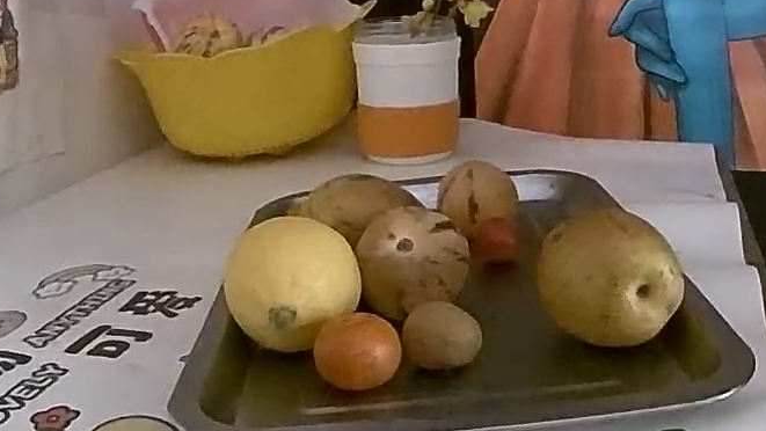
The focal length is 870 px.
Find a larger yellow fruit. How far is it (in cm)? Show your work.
Pixel: (291, 274)
Endpoints: (239, 325), (340, 235)
Size in pixels = √((340 - 239)² + (325 - 235)²) = 135 px
Actual size ≈ 5.4 cm
Distance = focal length × actual size / size in pixels = 870 × 5.4 / 135 = 34.8 cm
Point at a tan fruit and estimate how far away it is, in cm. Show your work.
Pixel: (613, 285)
Endpoints: (538, 278), (684, 278)
Size in pixels = 684 - 538 = 146 px
Actual size ≈ 5.6 cm
Distance = focal length × actual size / size in pixels = 870 × 5.6 / 146 = 33.4 cm
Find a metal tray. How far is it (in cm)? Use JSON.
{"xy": [239, 394], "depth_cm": 32.0}
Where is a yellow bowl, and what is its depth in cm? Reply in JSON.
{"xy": [252, 102], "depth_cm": 64.8}
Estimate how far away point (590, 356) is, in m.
0.33
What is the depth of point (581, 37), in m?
0.94
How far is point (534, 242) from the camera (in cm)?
45.7
